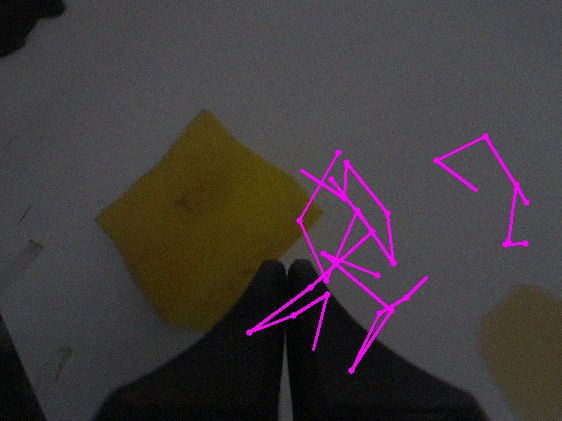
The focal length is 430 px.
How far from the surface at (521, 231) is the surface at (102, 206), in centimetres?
34.4 cm.
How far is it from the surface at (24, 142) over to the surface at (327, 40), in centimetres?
35.0 cm.
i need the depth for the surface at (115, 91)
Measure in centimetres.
46.3 cm.
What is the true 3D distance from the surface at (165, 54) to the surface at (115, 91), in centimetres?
6.7 cm.
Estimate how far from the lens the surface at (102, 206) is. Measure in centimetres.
40.7 cm.
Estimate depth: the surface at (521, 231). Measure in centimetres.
27.1 cm.
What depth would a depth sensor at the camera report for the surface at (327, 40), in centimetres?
38.6 cm.
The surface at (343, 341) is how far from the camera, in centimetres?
8.1 cm.
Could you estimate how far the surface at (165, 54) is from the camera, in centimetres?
45.7 cm.
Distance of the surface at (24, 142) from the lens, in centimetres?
48.6 cm.
